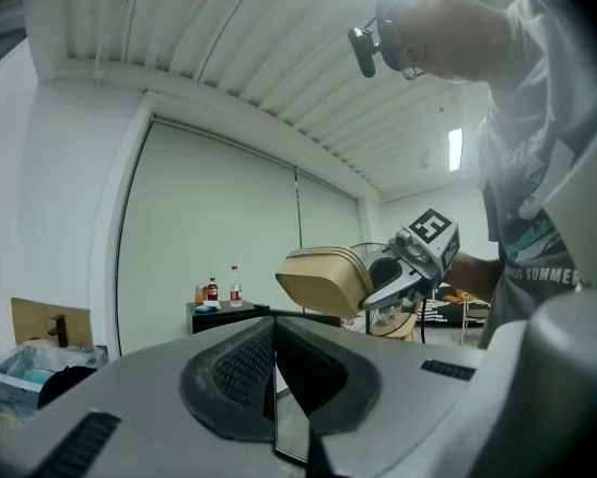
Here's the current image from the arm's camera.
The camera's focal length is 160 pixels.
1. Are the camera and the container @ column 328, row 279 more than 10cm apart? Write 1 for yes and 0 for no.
1
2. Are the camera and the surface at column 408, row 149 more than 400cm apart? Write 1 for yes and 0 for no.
0
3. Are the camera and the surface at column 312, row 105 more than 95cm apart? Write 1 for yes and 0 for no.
1
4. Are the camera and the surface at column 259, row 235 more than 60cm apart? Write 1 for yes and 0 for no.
1
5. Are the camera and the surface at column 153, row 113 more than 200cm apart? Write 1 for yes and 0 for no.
0
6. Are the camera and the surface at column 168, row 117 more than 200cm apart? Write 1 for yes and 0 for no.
0
